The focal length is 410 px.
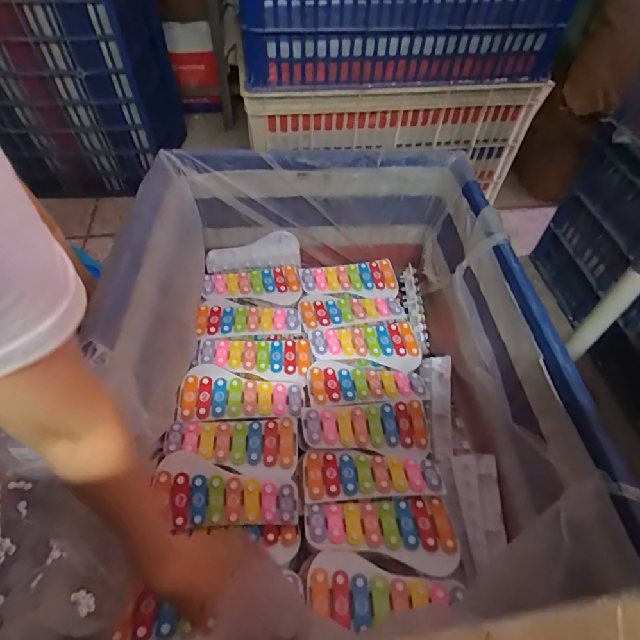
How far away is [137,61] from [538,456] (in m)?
1.57

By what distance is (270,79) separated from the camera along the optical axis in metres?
0.97

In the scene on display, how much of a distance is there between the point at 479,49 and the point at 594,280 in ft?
2.10

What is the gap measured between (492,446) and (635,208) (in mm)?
667

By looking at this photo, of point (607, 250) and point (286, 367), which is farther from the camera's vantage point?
point (607, 250)

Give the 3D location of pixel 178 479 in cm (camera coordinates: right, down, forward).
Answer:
(-22.7, 25.6, 65.1)

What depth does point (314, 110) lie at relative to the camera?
3.374 feet

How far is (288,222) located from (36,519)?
0.72 metres

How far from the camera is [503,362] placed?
653mm

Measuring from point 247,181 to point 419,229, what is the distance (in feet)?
1.33

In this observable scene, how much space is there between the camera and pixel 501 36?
95.1cm

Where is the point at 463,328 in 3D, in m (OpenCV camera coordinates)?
(0.263, 0.016, 0.741)

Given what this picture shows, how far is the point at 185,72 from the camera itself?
1681 mm

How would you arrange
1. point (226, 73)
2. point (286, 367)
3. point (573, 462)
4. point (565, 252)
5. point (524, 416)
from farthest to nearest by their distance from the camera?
1. point (226, 73)
2. point (565, 252)
3. point (286, 367)
4. point (524, 416)
5. point (573, 462)

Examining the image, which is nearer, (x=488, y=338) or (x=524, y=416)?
(x=524, y=416)

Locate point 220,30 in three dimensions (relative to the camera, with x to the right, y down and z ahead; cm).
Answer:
(-36.4, -105.6, 148.0)

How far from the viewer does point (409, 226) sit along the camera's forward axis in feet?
3.15

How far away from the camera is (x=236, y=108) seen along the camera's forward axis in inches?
67.19

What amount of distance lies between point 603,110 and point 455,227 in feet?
2.17

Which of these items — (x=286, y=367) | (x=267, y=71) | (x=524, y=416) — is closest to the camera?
(x=524, y=416)

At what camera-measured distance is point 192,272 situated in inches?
29.13

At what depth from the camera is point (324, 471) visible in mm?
686
